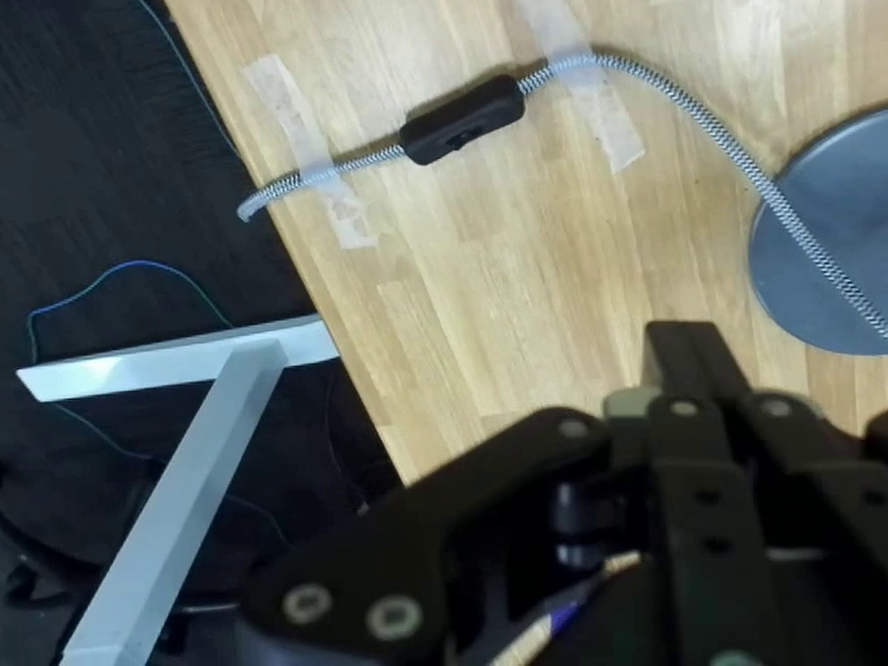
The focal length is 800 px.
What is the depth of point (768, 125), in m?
0.372
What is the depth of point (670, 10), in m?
0.344
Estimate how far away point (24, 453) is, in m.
1.620
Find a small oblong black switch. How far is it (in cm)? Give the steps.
Pixel: (484, 110)
Endpoints: (403, 149), (519, 91)
Span in pixels = √((519 - 403)² + (149 - 91)²) = 130 px
Actual span ≈ 5.9 cm
Depth = focal length × actual span / span in pixels = 800 × 5.9 / 130 = 36.3 cm
